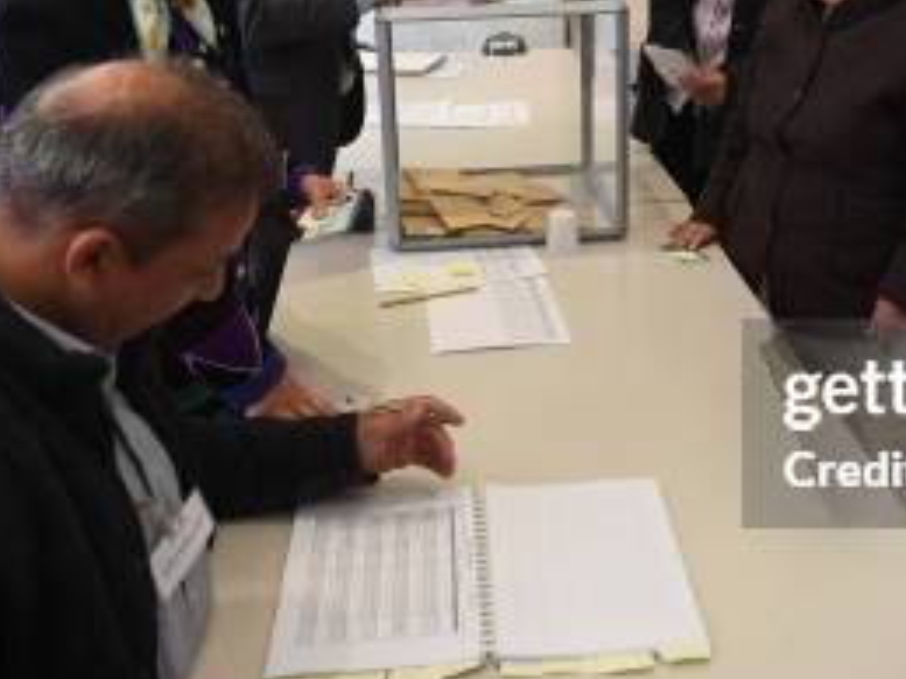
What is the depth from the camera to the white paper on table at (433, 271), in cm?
201.8
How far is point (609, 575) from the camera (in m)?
1.26
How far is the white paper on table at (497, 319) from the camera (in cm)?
185.2
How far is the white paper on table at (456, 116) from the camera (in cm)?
276.8
